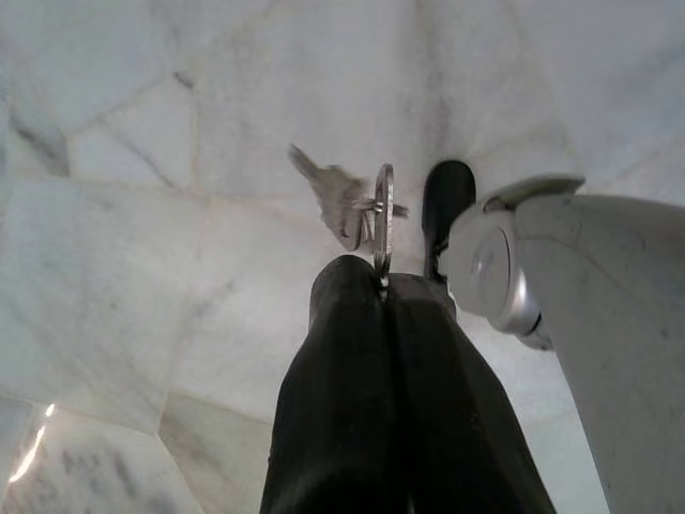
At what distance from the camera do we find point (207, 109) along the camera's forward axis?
0.629 m

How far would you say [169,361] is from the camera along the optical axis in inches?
27.66

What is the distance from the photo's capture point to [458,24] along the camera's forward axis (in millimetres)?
580

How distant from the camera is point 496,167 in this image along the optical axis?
604mm

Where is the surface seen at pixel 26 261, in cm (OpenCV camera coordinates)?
(-51.8, 0.8, 70.2)

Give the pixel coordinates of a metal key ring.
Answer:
(382, 209)

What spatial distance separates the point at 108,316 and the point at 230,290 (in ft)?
0.696

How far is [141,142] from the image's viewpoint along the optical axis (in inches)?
25.56

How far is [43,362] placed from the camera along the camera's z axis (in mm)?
726

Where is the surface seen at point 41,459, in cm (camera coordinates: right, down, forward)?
(-53.0, 35.3, 75.5)

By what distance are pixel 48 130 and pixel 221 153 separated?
10.89 inches

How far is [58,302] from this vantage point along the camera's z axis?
70.7cm

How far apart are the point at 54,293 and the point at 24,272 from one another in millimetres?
60

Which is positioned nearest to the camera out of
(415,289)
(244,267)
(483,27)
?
(415,289)

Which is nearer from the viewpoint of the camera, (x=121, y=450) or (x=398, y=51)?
(x=398, y=51)

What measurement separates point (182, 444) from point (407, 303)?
768 millimetres

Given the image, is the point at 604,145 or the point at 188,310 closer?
the point at 604,145

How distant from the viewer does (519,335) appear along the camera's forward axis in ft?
0.855
